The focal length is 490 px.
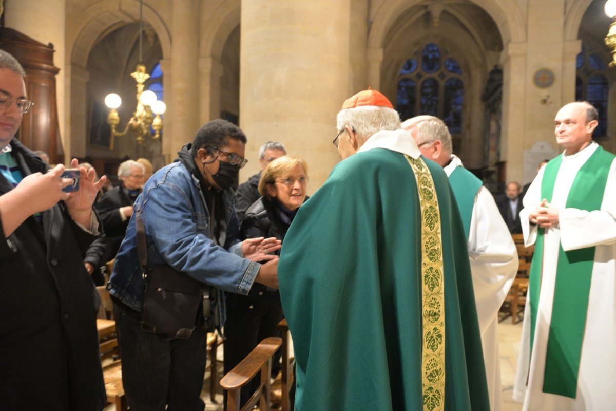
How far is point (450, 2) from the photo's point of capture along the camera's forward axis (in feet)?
55.4

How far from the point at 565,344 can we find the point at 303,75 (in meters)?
4.07

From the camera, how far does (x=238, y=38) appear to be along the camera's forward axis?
16328mm

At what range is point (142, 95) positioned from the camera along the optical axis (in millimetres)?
9672

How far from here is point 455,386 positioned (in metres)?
1.73

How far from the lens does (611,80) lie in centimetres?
1777

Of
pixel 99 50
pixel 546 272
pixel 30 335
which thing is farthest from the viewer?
pixel 99 50

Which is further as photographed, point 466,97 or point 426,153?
point 466,97

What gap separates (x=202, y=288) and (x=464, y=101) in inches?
781

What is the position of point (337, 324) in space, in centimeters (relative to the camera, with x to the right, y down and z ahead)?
(10, 39, 160)

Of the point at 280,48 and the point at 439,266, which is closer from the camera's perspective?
the point at 439,266

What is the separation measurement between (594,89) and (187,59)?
14.8 meters

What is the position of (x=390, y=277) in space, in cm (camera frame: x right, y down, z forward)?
(28, 25, 168)

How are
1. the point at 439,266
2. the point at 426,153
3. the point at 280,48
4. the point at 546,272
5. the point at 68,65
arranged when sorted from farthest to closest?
1. the point at 68,65
2. the point at 280,48
3. the point at 546,272
4. the point at 426,153
5. the point at 439,266

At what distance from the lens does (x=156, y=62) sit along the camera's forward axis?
1997 centimetres

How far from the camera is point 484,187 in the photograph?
9.02ft

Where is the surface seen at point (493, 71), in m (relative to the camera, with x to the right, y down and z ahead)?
(5.29, -3.81, 14.01)

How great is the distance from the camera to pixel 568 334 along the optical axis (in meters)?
3.21

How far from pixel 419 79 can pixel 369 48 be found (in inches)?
364

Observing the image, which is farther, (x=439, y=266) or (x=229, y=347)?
(x=229, y=347)

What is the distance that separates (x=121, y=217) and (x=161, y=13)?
38.2ft

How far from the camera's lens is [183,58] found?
41.9 feet

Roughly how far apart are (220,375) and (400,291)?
304cm
